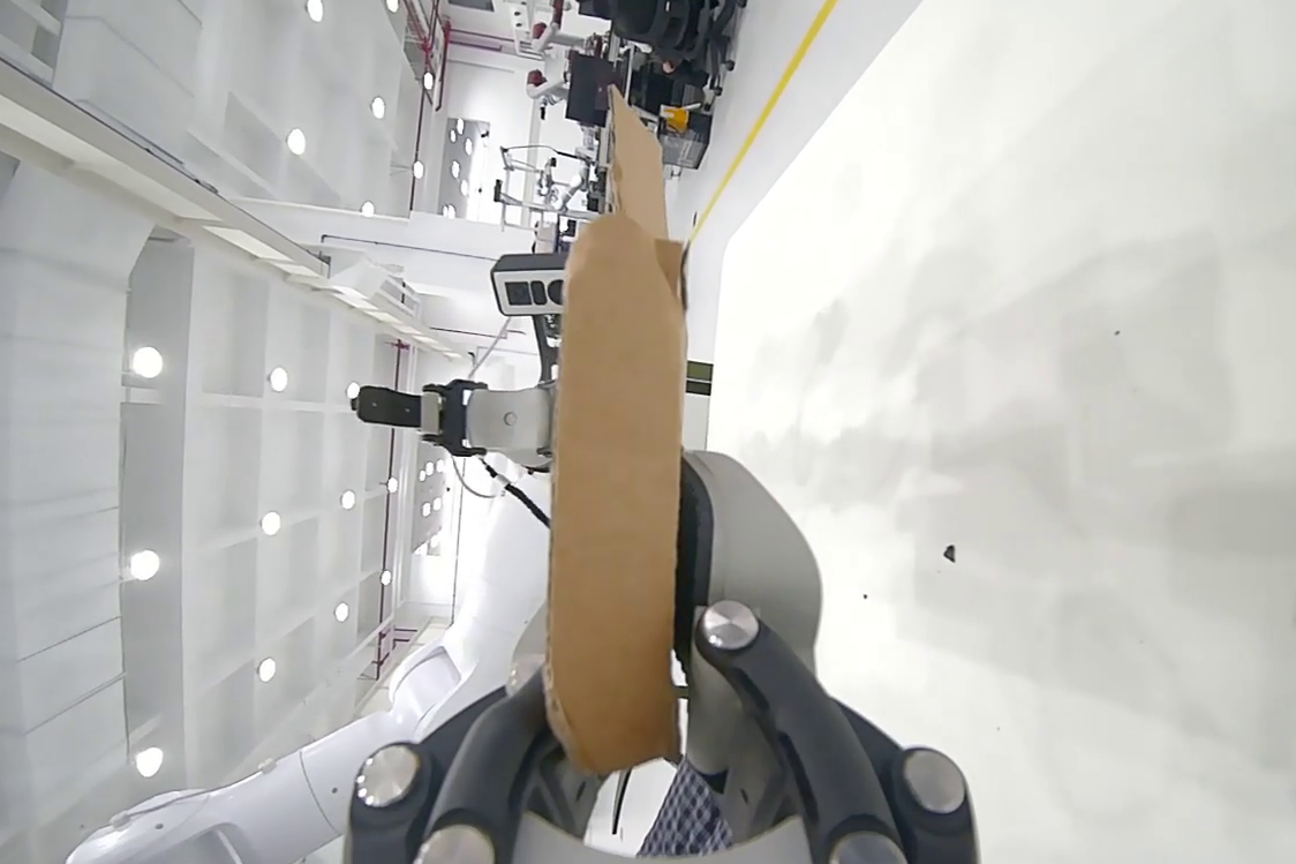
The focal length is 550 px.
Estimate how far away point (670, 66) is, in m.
3.003
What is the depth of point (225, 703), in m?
4.299
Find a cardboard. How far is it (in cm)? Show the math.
Position in the image: (615, 457)
Opposite edges: (555, 429), (681, 431)
Span in pixels = √((681 − 555)² + (431 − 429)²) = 126 px
Real span ≈ 2.1 cm
Depth = focal length × real span / span in pixels = 550 × 2.1 / 126 = 9.2 cm
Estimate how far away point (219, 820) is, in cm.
43.3
